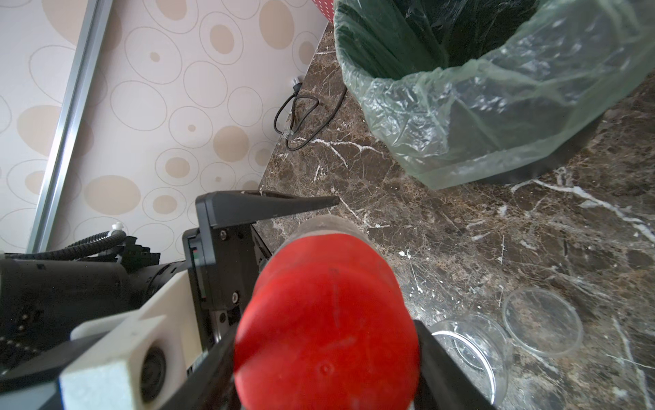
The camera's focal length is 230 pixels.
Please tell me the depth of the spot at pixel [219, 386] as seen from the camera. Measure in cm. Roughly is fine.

The depth is 7 centimeters.

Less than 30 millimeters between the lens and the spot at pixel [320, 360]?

no

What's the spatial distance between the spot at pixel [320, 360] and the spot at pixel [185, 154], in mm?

~706 millimeters

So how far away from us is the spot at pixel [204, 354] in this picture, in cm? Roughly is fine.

Roughly 15 centimeters.

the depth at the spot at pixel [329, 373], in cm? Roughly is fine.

8 centimeters, roughly.

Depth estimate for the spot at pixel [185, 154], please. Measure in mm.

638 millimeters or so.

